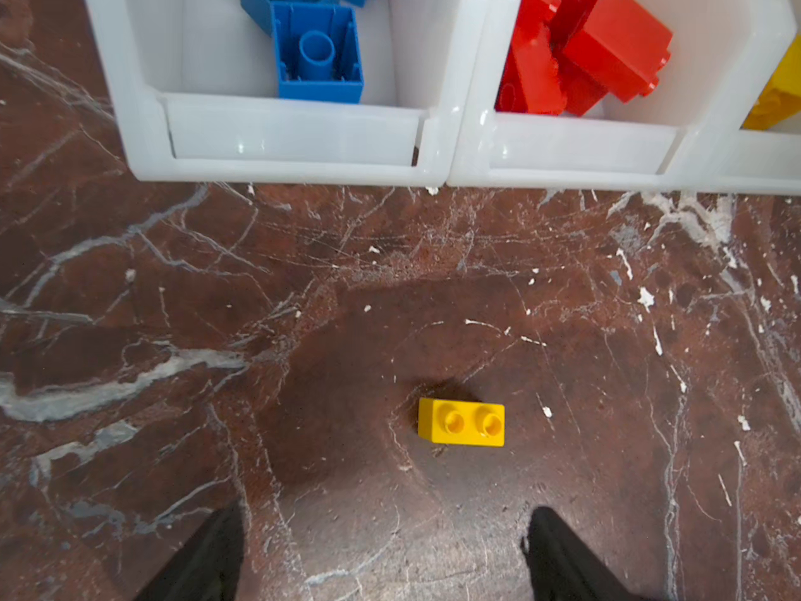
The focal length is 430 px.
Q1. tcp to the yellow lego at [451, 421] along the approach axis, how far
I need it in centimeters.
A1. Depth-wise, along the approach, the yellow lego at [451, 421] lies in front of the fingers by 7.0 centimeters.

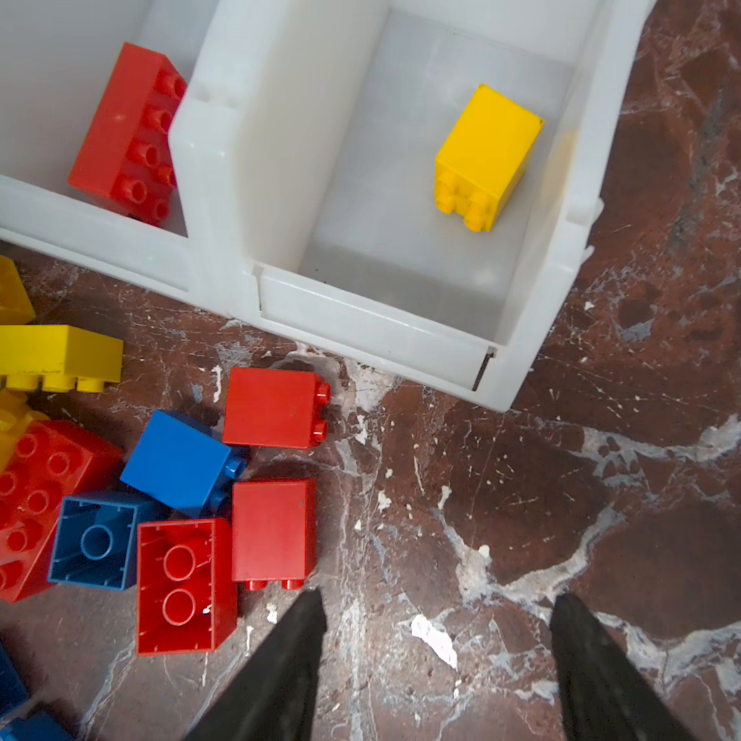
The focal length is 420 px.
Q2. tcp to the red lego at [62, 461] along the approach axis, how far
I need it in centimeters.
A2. Depth-wise, along the approach, the red lego at [62, 461] lies in front of the fingers by 8.4 centimeters.

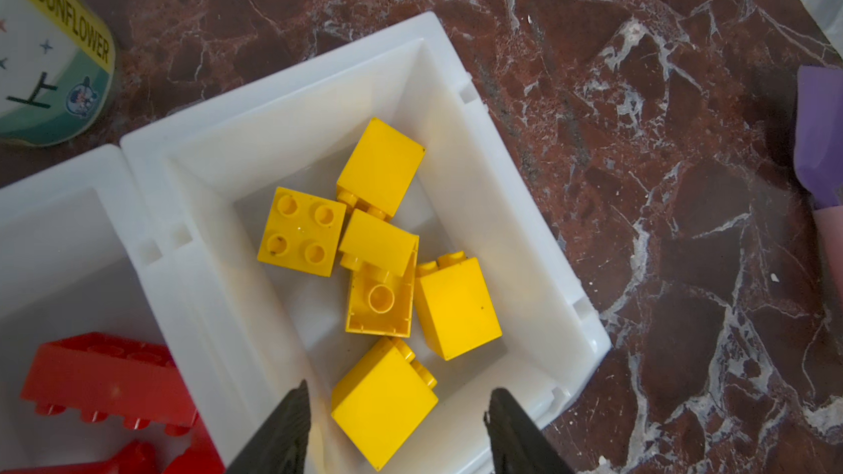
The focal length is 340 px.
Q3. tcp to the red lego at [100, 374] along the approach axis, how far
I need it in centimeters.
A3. Depth-wise, along the approach, the red lego at [100, 374] lies in front of the fingers by 3.3 centimeters.

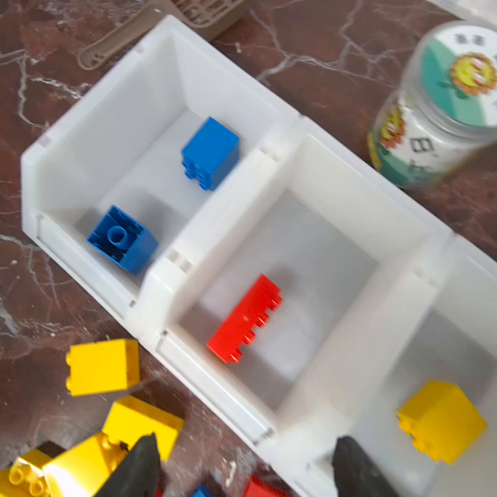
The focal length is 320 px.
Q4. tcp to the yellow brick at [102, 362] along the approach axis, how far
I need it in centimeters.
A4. Depth-wise, along the approach, the yellow brick at [102, 362] lies in front of the fingers by 11.4 centimeters.

